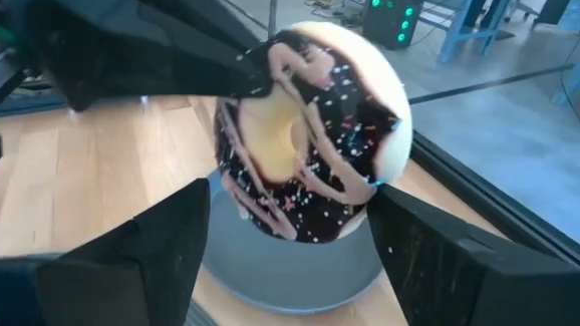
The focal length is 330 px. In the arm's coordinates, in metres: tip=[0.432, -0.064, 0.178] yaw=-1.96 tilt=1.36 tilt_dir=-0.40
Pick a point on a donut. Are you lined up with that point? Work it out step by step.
Donut: pixel (314, 140)
Spot straight below the gripper: (291, 218)
Error right in the image ~ 0.006 m
Error up in the image ~ 0.007 m
Image right, in the arm's axes = (cos(yaw), sin(yaw)) = (cos(-1.96), sin(-1.96)) = (-0.379, -0.925)
Image up, in the arm's axes = (-sin(yaw), cos(yaw)) = (0.925, -0.379)
Move = error right * image right + error up * image up = 0.006 * (-0.379, -0.925) + 0.007 * (0.925, -0.379) = (0.004, -0.008) m
New position = tip + move = (0.432, -0.064) + (0.004, -0.008) = (0.436, -0.072) m
Distance to move = sqrt(0.004**2 + (-0.008)**2) = 0.009 m
Lined up (within 0.02 m)? 0.009 < 0.02, so yes
